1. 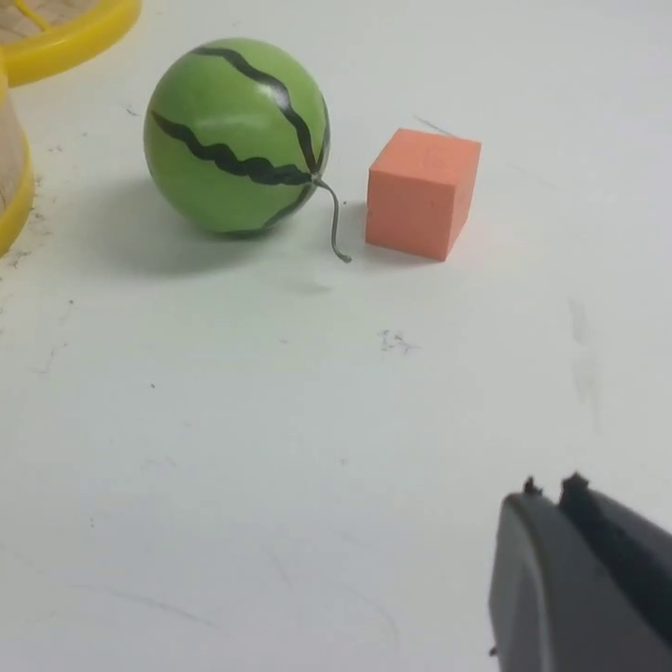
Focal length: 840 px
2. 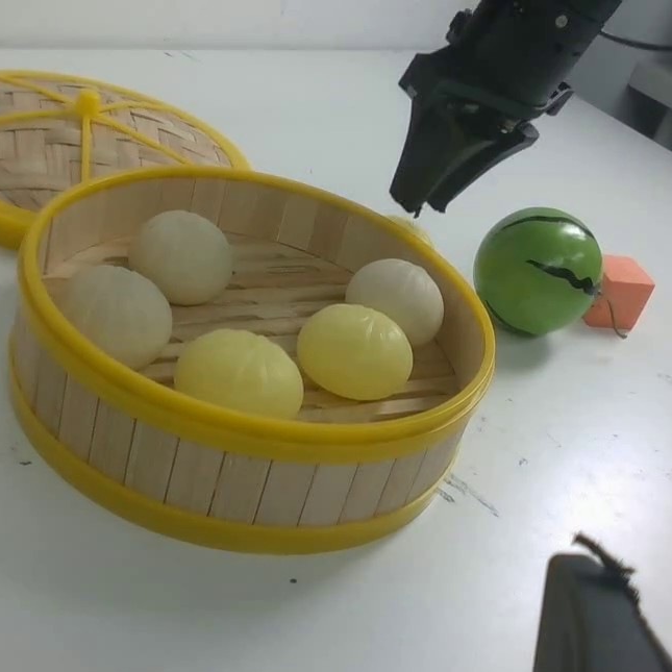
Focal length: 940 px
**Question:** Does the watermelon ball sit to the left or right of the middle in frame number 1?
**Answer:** left

